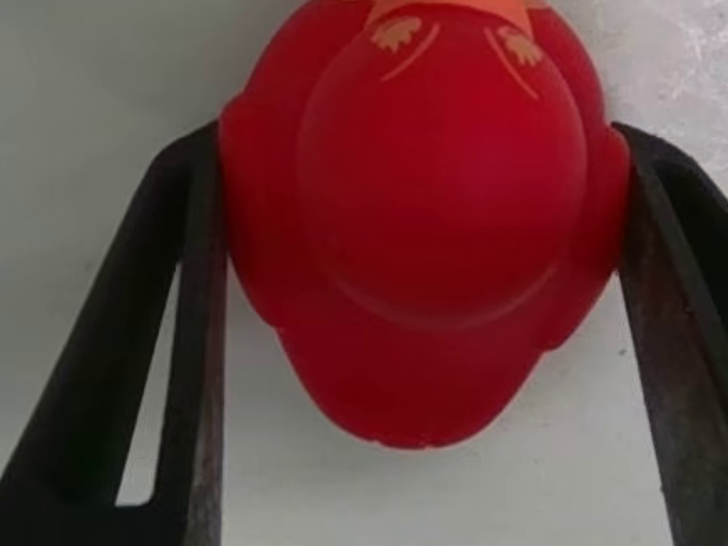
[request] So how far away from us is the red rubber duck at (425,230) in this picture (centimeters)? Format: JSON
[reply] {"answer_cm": 8.8}
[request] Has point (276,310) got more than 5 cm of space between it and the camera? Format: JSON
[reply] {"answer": true}
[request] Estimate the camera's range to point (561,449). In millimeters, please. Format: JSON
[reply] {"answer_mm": 147}
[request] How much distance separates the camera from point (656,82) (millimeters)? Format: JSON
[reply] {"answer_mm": 125}
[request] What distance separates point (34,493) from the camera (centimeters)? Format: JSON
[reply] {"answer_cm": 7.7}
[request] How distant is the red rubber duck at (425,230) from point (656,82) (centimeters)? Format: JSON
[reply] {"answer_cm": 5.0}
